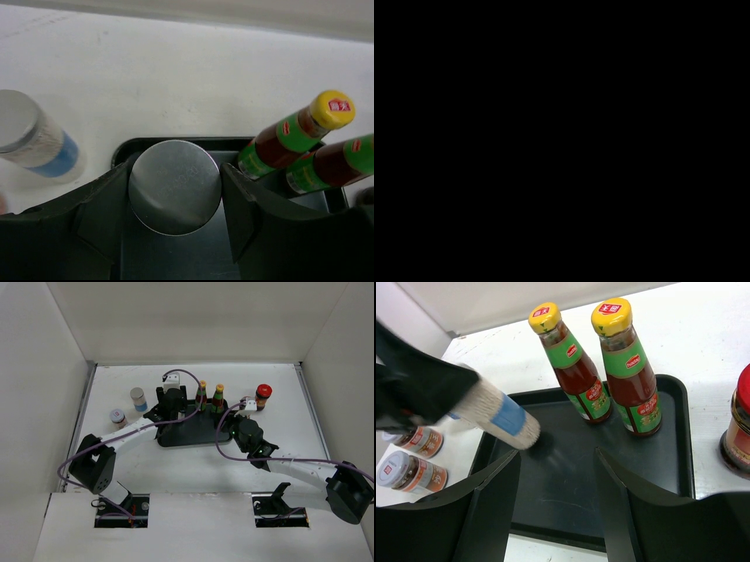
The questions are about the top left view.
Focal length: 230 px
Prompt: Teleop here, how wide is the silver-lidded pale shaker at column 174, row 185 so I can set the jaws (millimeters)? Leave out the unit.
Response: 57

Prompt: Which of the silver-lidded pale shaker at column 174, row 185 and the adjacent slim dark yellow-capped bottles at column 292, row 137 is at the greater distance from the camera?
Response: adjacent slim dark yellow-capped bottles

